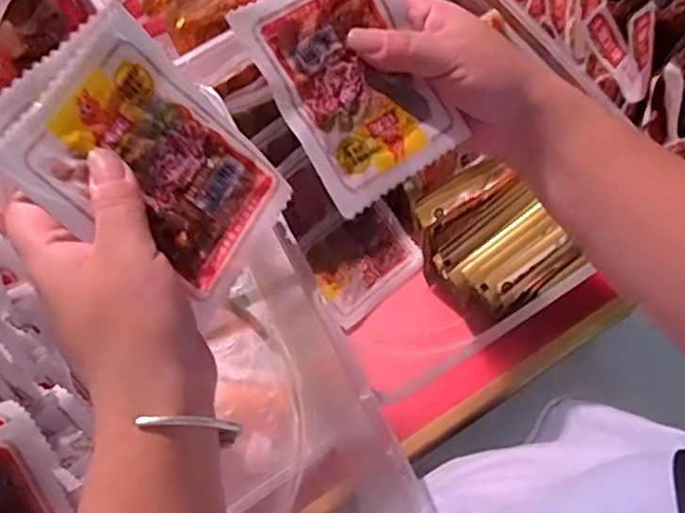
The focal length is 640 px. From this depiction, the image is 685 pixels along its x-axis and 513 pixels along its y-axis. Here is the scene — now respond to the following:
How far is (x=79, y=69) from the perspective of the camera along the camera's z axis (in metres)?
0.27

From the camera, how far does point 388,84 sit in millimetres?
344

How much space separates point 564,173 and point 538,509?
18.0cm

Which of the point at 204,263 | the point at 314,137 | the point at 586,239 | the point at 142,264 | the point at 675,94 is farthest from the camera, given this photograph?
the point at 675,94

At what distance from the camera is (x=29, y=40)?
593 mm

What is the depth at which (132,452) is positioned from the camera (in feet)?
0.73

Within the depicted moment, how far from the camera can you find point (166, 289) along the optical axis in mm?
239

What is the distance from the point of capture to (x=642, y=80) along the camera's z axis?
527mm

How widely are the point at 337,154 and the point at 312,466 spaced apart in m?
0.21

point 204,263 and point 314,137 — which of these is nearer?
point 204,263

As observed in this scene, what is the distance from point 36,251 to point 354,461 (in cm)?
24.9

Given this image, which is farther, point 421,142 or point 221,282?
point 421,142

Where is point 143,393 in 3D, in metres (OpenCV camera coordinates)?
(-0.072, 0.050, 0.225)

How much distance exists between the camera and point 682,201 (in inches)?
13.43

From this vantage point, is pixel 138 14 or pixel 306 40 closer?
pixel 306 40

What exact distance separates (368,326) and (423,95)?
1.013ft

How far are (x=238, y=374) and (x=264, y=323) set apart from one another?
0.05 metres

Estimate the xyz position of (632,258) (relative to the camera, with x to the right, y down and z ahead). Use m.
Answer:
(0.156, 0.002, 0.352)

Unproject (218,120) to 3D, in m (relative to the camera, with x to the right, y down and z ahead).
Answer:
(-0.059, -0.064, 0.302)

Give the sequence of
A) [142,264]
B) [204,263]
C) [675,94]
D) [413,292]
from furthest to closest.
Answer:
1. [413,292]
2. [675,94]
3. [204,263]
4. [142,264]

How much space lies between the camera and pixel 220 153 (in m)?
0.30

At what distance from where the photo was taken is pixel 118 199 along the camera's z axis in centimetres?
24.9

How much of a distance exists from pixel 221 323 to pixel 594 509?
12.14 inches
